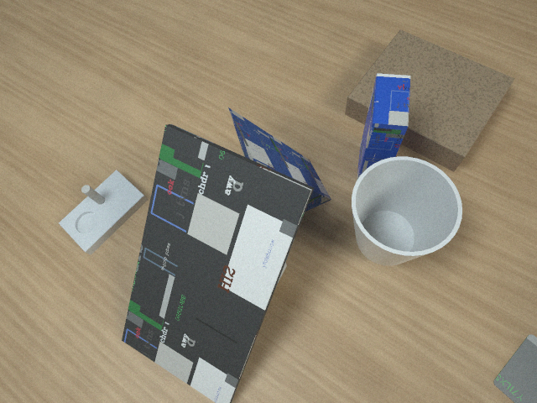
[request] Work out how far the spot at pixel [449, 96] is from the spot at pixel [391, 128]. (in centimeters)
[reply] 13.5 cm
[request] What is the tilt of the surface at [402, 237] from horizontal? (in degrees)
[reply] 0 deg
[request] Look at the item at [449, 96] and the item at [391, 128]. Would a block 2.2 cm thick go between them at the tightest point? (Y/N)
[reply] N
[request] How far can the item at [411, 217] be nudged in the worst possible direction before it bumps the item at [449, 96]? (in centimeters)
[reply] 6.2 cm
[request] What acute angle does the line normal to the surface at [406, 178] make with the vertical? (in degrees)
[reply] 81 deg
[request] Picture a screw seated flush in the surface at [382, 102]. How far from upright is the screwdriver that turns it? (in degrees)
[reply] 0 deg
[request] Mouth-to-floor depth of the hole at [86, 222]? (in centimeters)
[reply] 0.4 cm
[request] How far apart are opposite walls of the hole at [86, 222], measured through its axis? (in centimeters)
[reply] 2.3 cm
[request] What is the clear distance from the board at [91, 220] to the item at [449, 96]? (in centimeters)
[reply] 22.9 cm
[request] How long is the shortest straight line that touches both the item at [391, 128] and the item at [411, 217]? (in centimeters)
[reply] 1.0 cm
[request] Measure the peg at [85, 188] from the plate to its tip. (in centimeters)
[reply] 3.0 cm
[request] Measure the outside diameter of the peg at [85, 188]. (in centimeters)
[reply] 0.9 cm
